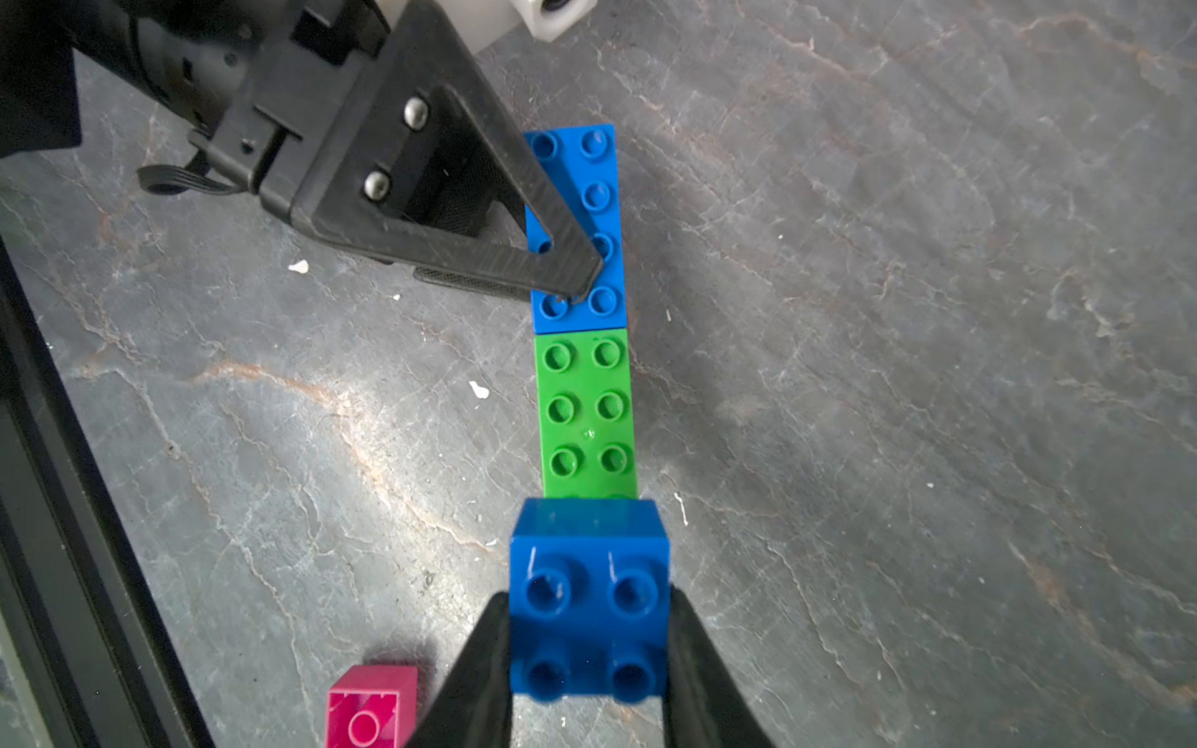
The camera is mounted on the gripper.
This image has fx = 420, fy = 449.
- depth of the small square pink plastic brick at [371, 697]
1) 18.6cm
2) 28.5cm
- 1)
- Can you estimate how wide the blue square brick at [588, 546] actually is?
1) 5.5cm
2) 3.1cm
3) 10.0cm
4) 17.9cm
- 2)
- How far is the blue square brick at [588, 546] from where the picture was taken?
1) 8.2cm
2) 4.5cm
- 1)
